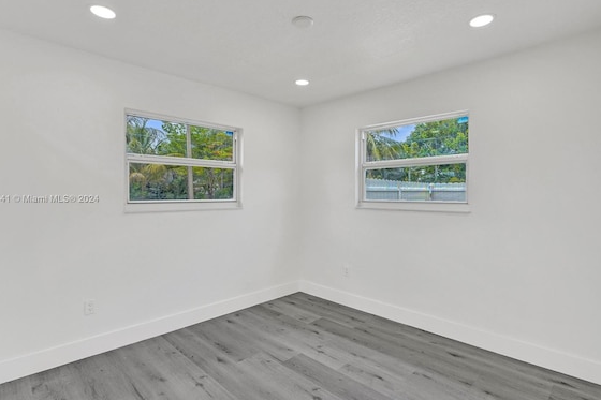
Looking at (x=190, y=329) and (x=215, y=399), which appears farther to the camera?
(x=190, y=329)

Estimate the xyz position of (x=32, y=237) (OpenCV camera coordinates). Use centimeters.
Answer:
(-198, 28, 256)

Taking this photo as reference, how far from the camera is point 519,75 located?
2.71 meters

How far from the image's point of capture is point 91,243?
112 inches

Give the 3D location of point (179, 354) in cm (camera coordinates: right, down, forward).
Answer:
(-100, 128, 287)

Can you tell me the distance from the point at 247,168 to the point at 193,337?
6.09 feet

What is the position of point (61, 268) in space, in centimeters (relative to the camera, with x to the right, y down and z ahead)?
(-186, 53, 270)

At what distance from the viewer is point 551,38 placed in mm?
2495

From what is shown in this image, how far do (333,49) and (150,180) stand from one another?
2.03 meters

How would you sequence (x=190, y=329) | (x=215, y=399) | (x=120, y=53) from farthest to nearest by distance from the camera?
(x=190, y=329) > (x=120, y=53) > (x=215, y=399)

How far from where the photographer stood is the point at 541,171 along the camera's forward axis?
2609 millimetres

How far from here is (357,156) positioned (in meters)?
3.96

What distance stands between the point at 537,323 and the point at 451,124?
1809 mm

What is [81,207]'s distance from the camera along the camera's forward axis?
2.79 meters

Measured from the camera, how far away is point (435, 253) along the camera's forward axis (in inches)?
128

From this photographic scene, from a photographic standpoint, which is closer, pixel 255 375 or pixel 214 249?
pixel 255 375

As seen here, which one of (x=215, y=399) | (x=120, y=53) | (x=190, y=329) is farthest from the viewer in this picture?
(x=190, y=329)

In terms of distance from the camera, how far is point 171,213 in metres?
3.36

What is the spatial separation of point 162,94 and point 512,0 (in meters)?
2.85

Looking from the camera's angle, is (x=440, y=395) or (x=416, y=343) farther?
(x=416, y=343)

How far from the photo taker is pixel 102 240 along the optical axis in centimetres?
291

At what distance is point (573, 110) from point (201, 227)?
3348mm

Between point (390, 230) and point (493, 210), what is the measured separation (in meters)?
1.04
